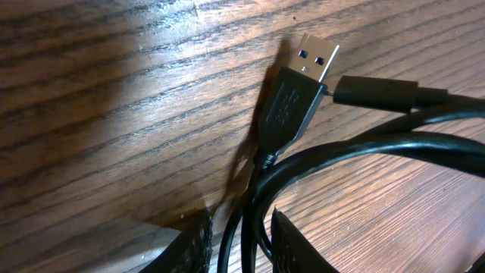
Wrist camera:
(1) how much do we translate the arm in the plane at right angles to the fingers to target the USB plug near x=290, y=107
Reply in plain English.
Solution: Move the gripper 1.7 centimetres right and 4.4 centimetres up.
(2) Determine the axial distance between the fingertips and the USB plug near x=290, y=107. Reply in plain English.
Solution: That'd be 1.0 centimetres.
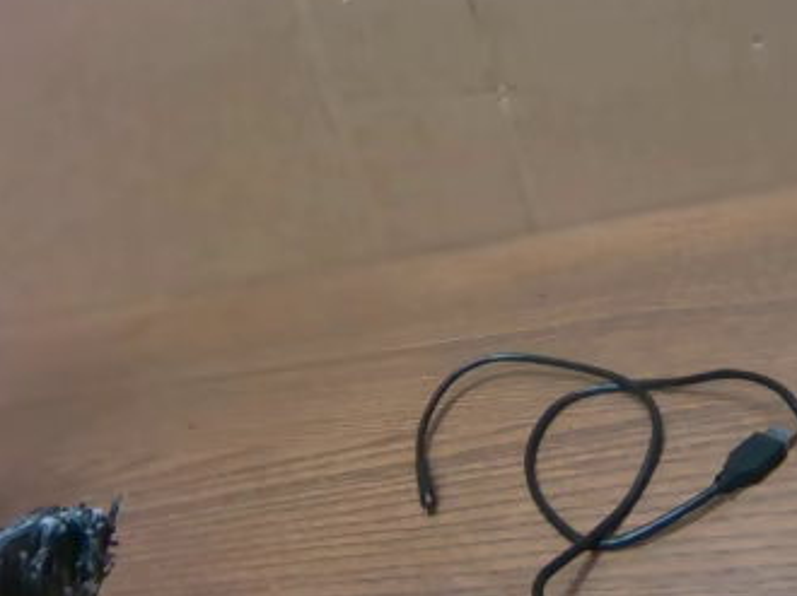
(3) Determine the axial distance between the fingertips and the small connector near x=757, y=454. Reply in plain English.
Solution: That'd be 20.8 centimetres.
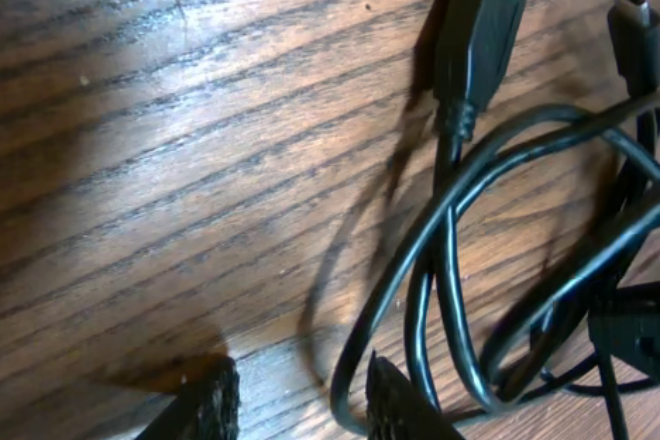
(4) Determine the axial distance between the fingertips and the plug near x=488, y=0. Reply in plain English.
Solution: That'd be 3.0 centimetres.
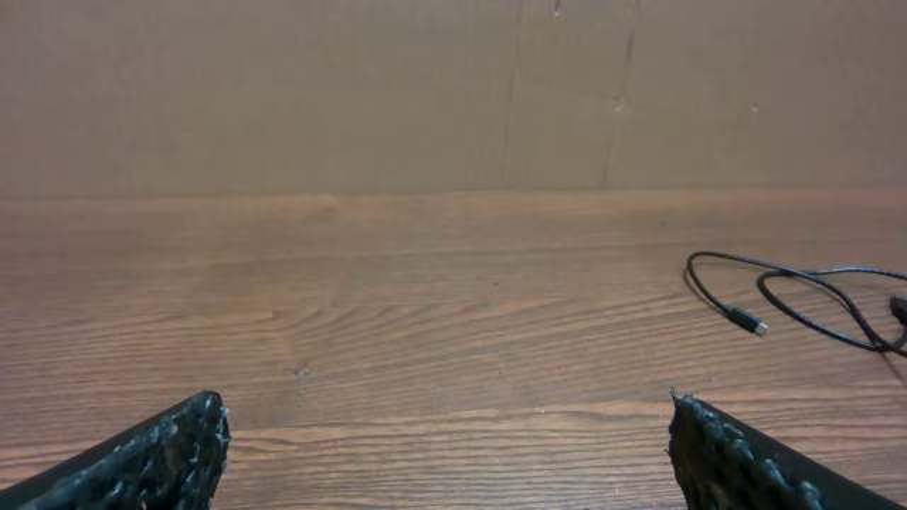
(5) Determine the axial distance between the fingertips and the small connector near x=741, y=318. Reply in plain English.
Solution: That'd be 25.8 centimetres.
